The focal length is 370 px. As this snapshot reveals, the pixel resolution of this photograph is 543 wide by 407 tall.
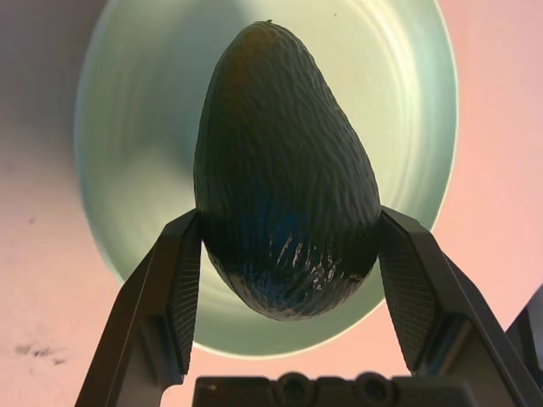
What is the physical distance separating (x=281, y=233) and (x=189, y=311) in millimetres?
31

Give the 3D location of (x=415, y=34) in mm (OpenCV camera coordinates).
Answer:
(72, -85, 183)

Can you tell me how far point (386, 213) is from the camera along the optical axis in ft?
0.368

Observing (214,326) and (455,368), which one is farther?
(214,326)

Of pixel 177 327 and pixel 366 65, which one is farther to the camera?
pixel 366 65

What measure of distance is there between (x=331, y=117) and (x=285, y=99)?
14 mm

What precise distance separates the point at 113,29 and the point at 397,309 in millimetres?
127

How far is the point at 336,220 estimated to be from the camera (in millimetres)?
93

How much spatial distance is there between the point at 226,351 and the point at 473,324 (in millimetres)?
122

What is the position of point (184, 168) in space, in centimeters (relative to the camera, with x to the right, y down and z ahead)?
(-3.5, -1.4, 14.8)

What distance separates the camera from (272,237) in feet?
0.302

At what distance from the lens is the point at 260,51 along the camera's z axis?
0.096 m

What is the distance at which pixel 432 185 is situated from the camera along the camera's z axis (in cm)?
21.9

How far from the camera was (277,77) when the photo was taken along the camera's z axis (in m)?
0.094

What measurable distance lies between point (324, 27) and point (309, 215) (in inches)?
4.48

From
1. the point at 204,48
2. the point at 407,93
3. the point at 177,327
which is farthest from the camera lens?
the point at 407,93

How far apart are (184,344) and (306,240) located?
0.039 m

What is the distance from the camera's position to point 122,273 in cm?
13.8

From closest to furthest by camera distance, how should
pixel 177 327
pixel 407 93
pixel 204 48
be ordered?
pixel 177 327
pixel 204 48
pixel 407 93

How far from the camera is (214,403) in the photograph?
0.060 metres

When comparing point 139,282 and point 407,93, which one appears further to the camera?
point 407,93

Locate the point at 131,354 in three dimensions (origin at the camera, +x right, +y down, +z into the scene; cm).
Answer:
(-2.7, 2.9, 6.9)

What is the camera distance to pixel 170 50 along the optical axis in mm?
135
